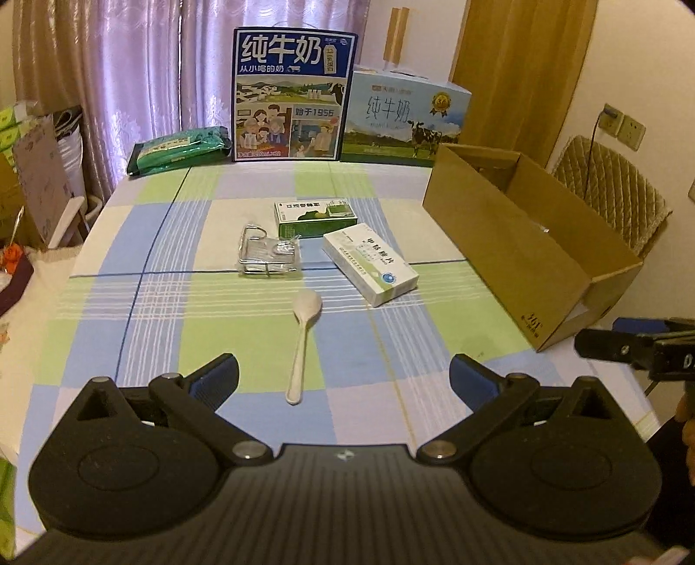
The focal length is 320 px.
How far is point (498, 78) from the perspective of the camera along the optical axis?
70.3 cm

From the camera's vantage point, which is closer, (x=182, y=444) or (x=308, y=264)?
(x=182, y=444)

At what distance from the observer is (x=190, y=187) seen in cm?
52.3

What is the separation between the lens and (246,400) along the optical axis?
0.918 feet

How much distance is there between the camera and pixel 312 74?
51.6cm

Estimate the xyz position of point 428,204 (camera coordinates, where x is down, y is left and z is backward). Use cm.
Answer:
(-13.1, -14.7, -55.8)

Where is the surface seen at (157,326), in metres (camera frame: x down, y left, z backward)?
(0.054, 0.214, -0.320)

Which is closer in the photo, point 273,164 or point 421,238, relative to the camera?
point 421,238

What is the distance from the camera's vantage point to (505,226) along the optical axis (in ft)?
1.276

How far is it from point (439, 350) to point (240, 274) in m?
0.260

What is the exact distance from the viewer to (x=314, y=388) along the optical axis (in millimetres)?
300

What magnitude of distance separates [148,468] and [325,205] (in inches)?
17.91

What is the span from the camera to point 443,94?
587 millimetres

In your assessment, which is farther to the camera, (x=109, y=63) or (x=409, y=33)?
(x=109, y=63)

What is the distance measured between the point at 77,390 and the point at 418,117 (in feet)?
2.418

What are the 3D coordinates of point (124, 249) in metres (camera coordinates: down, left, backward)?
(-0.042, 0.323, -0.393)

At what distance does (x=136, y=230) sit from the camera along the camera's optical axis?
1.391 ft

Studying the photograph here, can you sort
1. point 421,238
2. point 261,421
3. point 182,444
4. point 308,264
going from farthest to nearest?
point 421,238
point 308,264
point 261,421
point 182,444

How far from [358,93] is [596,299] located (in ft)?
1.778

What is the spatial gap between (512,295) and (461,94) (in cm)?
46.5

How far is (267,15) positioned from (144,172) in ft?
3.539

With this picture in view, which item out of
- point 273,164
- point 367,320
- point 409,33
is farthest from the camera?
point 409,33

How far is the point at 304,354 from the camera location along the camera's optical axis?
0.321 m
